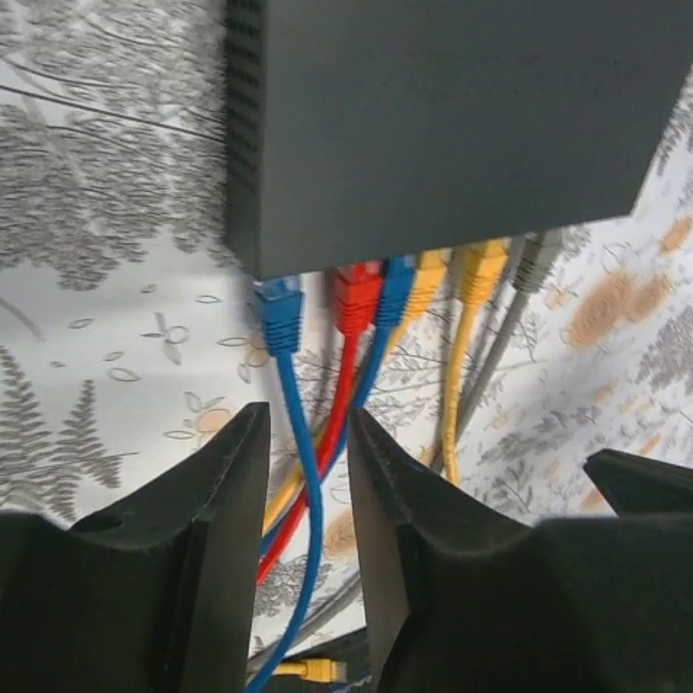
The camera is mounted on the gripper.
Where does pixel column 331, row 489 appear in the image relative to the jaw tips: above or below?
Pixel column 331, row 489 appears below the jaw tips in the image.
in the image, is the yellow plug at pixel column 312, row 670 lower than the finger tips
Yes.
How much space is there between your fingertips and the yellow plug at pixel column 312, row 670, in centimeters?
Around 28.4 centimeters to the yellow plug at pixel column 312, row 670.
